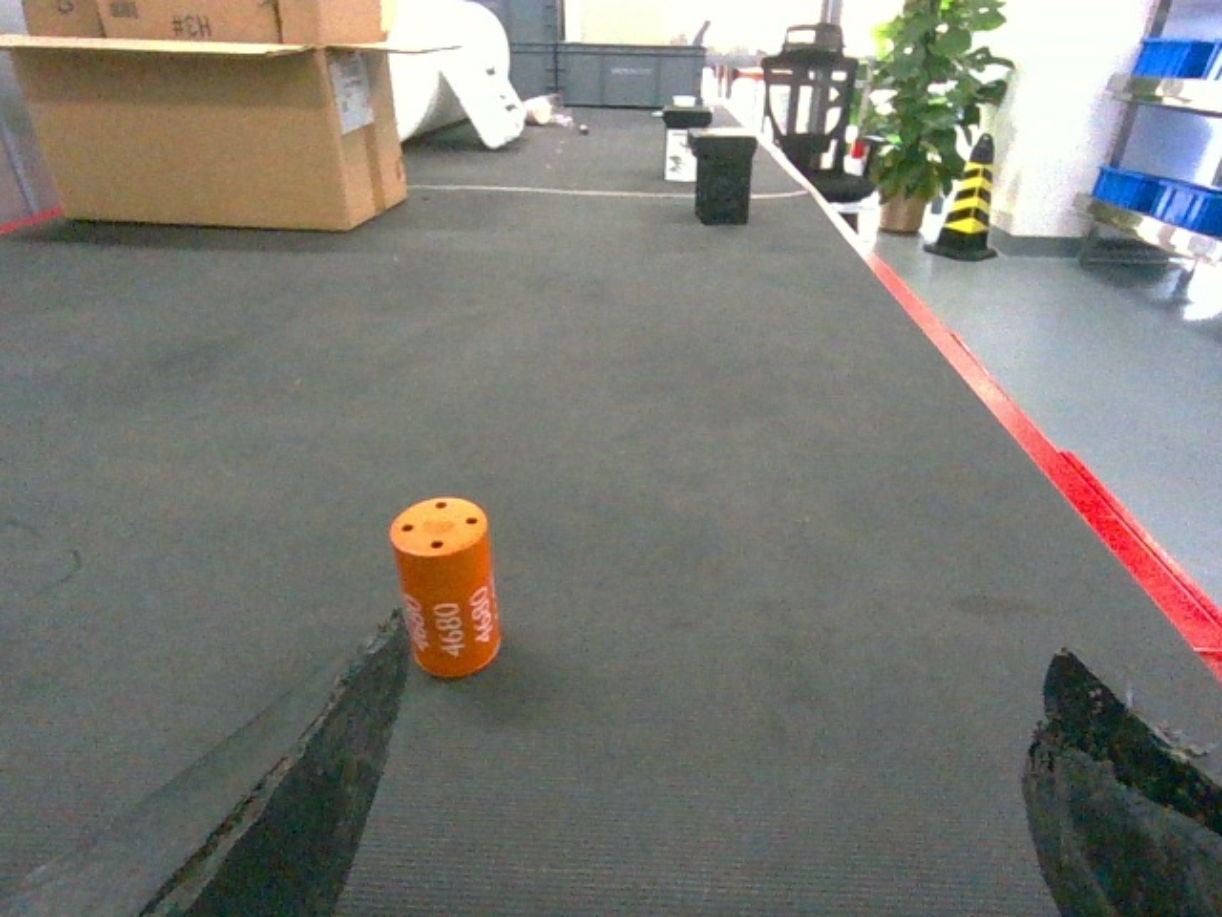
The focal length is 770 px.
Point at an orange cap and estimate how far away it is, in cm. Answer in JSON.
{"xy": [443, 587], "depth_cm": 35.1}
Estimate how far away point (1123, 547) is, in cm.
49.7
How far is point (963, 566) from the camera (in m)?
0.474
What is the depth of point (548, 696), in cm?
37.5
